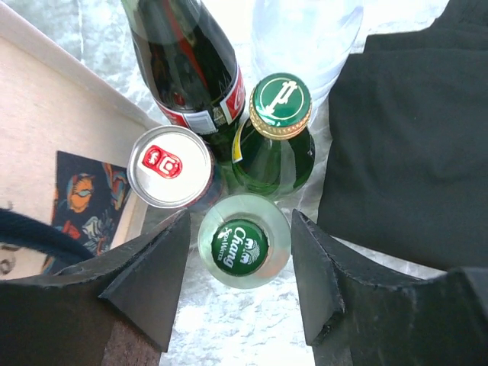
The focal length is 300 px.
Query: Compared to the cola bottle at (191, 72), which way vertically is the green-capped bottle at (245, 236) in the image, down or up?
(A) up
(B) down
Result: B
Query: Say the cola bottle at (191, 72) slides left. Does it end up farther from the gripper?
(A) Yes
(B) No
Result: A
